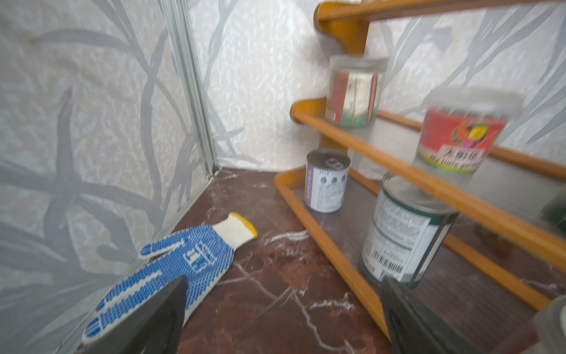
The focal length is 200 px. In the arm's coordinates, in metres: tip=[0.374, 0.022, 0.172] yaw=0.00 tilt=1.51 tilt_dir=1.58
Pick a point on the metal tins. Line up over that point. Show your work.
Metal tins: at (327, 180)
Going straight down, the gripper lands: below the picture
Gap right in the picture ~ 0.073 m
Gap up in the picture ~ 0.220 m
Picture right, in the arm's axes = (cos(yaw), sin(yaw)) = (cos(0.00), sin(0.00)) = (1.000, 0.000)
Picture up, in the arm's axes = (-sin(yaw), cos(yaw)) = (0.000, 1.000)
Move = gap right * picture right + gap up * picture up = 0.073 * (1.000, 0.000) + 0.220 * (0.000, 1.000) = (0.073, 0.220) m
Goal = tip + move = (0.374, 0.022) + (0.073, 0.220) = (0.447, 0.242) m
Distance to move = sqrt(0.073**2 + 0.220**2) = 0.232 m
Already lined up (within 0.02 m)? 0.232 >= 0.02, so no
